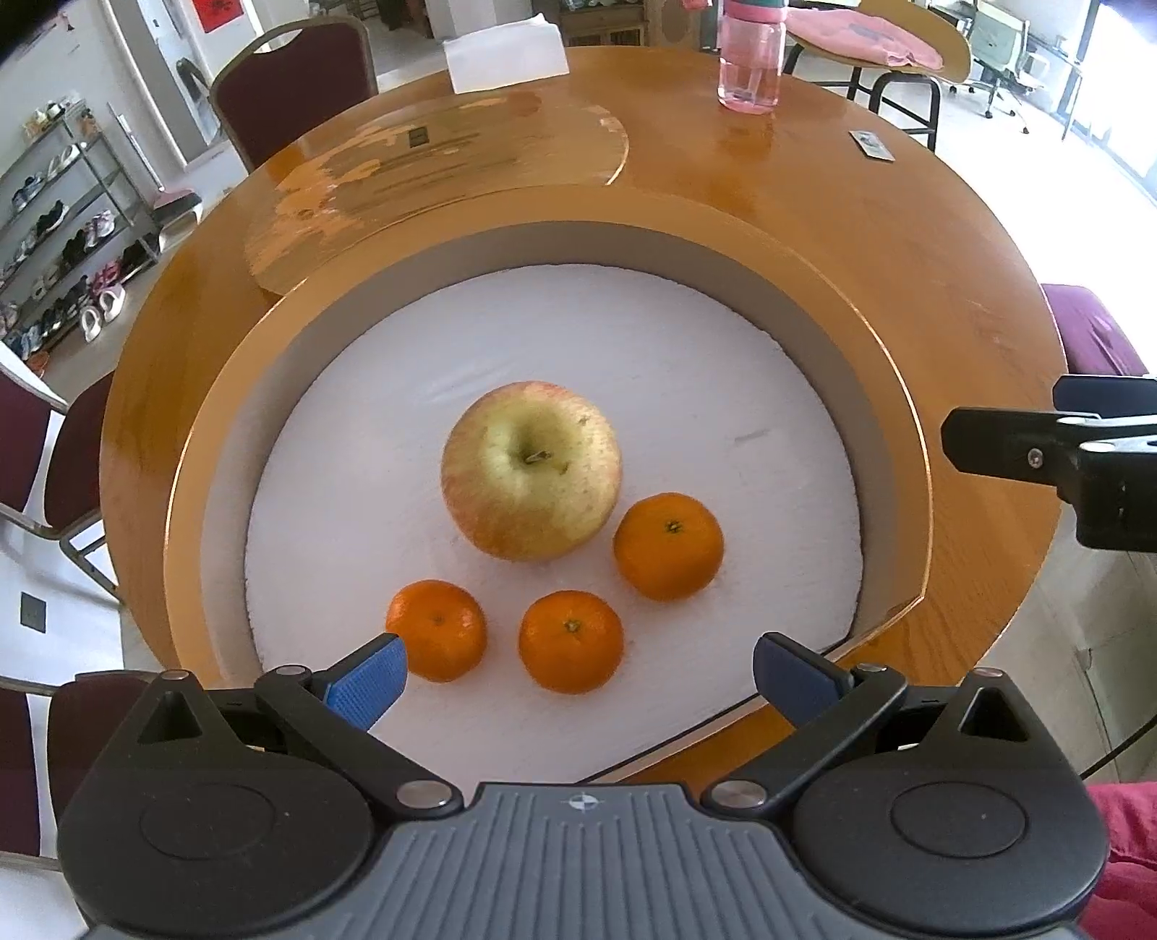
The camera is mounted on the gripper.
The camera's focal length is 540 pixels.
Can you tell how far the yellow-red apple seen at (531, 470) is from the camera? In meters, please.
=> about 0.207 m
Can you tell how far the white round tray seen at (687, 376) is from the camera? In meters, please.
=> about 0.299 m
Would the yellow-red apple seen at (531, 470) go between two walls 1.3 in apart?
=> no
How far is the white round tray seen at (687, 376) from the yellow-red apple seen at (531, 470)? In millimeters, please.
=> about 136 mm
